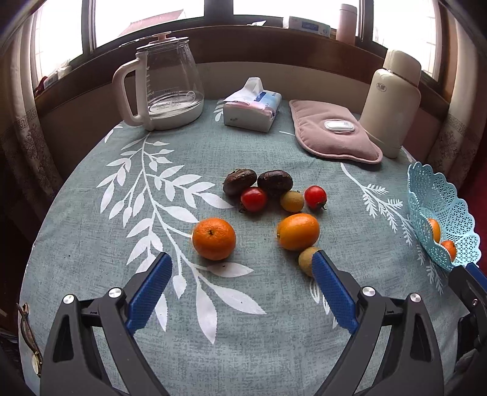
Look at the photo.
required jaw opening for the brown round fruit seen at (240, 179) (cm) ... 2
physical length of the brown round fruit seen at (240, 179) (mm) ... 40
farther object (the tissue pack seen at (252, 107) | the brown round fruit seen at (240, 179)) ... tissue pack
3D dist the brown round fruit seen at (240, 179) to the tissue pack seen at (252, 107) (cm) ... 18
